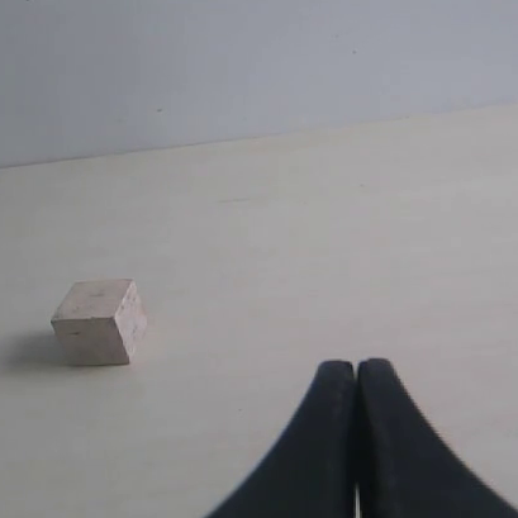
lateral correction for the small cube ... left: 0.146 m
TCP to the small cube along tool axis ... 0.233 m
